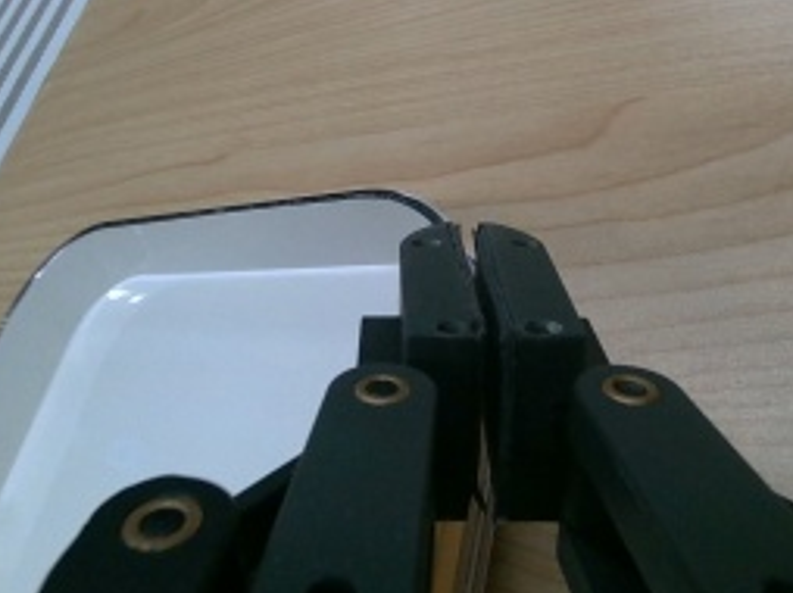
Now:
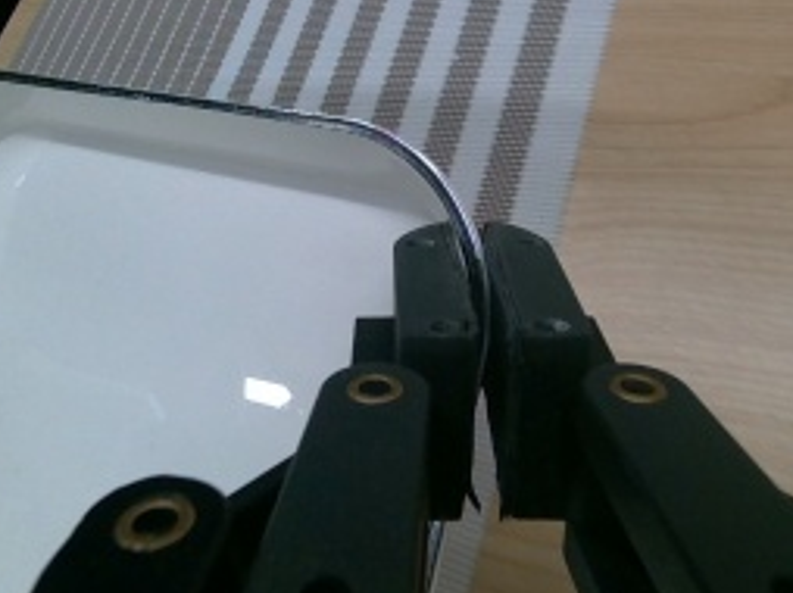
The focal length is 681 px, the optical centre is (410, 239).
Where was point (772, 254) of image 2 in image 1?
[106, 87]
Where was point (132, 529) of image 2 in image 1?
on the gripper
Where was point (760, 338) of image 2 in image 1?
[89, 124]
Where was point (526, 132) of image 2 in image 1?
[33, 67]
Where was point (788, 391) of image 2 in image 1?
[91, 142]
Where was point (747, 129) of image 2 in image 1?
[118, 37]
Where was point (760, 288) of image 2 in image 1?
[97, 103]
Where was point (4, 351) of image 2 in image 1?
out of view
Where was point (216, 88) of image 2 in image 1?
out of view
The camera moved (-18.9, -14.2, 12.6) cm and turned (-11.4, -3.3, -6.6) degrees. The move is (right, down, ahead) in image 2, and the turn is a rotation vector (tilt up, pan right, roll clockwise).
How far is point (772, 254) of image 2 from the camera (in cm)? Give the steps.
Match in image 1: (106, 87)
Lens distortion: small
With the camera's turn undone = (106, 87) rotated by (11.4, 3.3, 6.6) degrees = (160, -93)
Shift in x = 160 - 772 = -612 px
Pixels from centre = 160 - 410 = -250 px
Depth = (focal length * move right - pixels from centre * move ahead) / shift = (681 * (-18.9) - (-250) * 12.6) / (-612) = (-12870.9 - (-3150)) / (-612) = -9720.9 / (-612) = 15.9 cm
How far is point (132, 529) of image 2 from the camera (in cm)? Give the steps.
Match in image 1: it moves with the camera, so can't triangulate
Depth: about 5.4 cm
